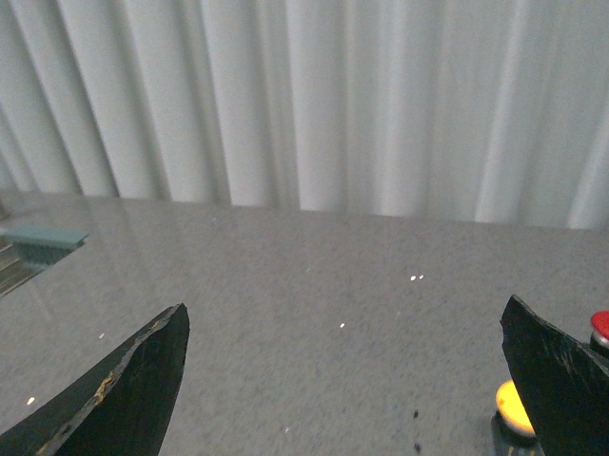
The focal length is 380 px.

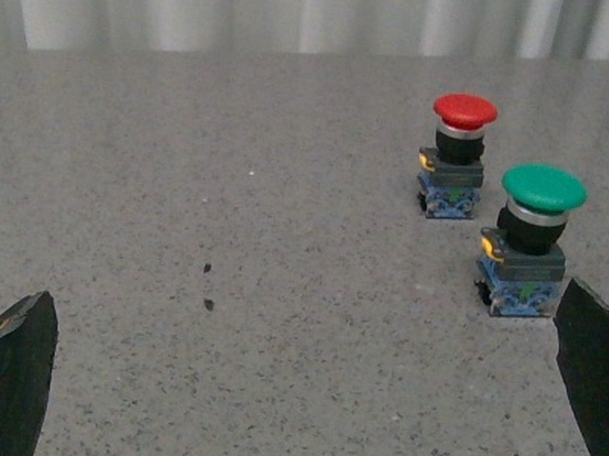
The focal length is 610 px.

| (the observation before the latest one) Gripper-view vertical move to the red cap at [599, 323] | down |
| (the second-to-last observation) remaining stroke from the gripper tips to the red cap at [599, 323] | 153 millimeters |
